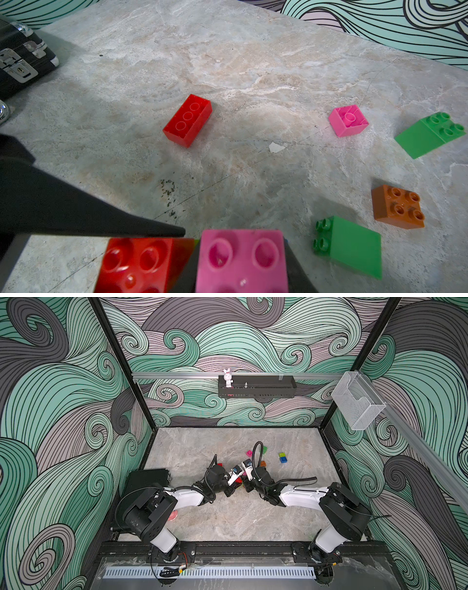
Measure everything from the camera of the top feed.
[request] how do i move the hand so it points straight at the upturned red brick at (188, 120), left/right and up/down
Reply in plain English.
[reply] 2.6 inches to the left and 0.8 inches up in the tool frame.
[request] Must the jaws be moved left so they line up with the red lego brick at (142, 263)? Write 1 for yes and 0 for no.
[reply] 1
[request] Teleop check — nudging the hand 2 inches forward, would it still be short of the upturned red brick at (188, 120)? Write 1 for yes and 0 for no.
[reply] 1
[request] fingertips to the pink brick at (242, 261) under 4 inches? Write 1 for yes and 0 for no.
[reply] 1
